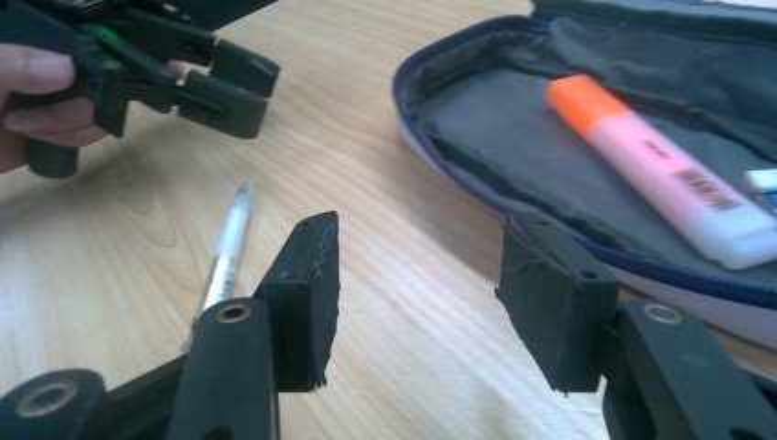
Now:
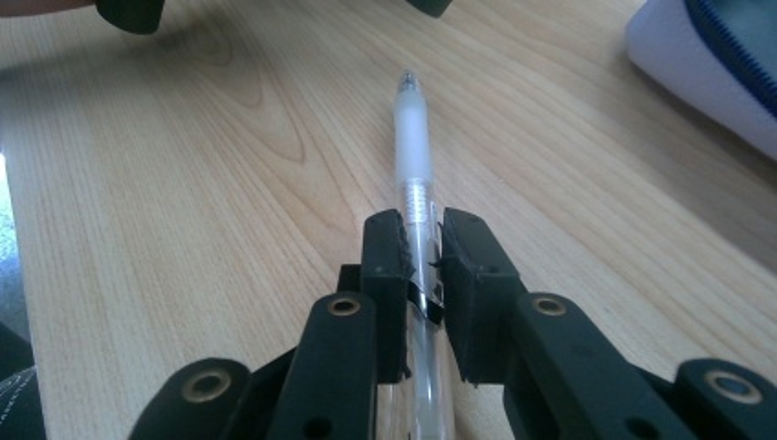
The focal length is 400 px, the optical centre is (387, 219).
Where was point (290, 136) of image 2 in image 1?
[167, 230]
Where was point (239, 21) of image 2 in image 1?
[144, 151]
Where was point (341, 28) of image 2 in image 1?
[215, 144]
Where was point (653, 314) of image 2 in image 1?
[387, 308]
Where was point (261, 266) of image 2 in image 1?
[134, 324]
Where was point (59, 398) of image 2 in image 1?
out of view
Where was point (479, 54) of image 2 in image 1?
[308, 147]
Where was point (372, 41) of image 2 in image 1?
[236, 150]
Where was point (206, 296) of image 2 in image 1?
[93, 351]
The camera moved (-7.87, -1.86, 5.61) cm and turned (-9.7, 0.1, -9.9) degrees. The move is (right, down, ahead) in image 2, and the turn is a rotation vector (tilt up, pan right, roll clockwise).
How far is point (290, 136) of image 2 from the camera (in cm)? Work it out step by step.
Match in image 1: (167, 230)
Lens distortion: small
With the camera's turn undone = (167, 230) rotated by (9.7, -0.1, 9.9) degrees = (169, 123)
Disparity in x = 169 − 290 = -121 px
Pixels from centre = 169 − 387 = -218 px
Depth = (focal length × move right − pixels from centre × move ahead) / disparity = (400 × (-7.87) − (-218) × 5.61) / (-121) = (-3148 − (-1222.98)) / (-121) = -1925.02 / (-121) = 15.9 cm
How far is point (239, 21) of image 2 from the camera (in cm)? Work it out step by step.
Match in image 1: (144, 151)
Lens distortion: small
With the camera's turn undone = (144, 151) rotated by (9.7, -0.1, 9.9) degrees = (152, 35)
Disparity in x = 152 − 239 = -87 px
Pixels from centre = 152 − 387 = -235 px
Depth = (focal length × move right − pixels from centre × move ahead) / disparity = (400 × (-7.87) − (-235) × 5.61) / (-87) = (-3148 − (-1318.35)) / (-87) = -1829.65 / (-87) = 21.0 cm
